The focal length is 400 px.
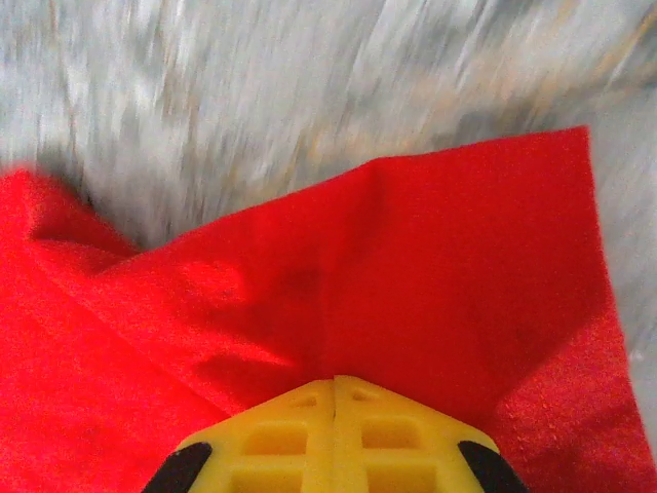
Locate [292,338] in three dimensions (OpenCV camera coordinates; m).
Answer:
(-0.009, 0.021, 0.092)

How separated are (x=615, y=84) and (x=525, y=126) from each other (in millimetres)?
14

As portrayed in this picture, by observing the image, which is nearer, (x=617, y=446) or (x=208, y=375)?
(x=617, y=446)

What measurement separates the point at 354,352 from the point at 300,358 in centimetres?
1.3

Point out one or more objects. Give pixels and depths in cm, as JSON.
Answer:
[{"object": "red cloth", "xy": [411, 257], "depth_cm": 8.2}]

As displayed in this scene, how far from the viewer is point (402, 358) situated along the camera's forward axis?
8.4 cm

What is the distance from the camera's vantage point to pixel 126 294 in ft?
0.320

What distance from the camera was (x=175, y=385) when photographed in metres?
0.107

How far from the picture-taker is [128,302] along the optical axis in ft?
0.322

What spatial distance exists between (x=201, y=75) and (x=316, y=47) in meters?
0.030

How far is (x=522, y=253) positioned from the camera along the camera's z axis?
75 millimetres

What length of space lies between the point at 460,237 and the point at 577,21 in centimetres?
4.1

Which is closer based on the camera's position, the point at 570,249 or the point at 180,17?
the point at 570,249

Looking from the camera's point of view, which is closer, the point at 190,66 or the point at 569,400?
the point at 569,400

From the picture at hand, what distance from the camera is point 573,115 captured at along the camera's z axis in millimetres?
68

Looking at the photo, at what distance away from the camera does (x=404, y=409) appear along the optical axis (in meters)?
0.074

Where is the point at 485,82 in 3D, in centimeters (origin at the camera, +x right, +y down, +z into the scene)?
(2.8, -3.0, 7.2)

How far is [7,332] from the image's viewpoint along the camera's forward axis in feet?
0.404
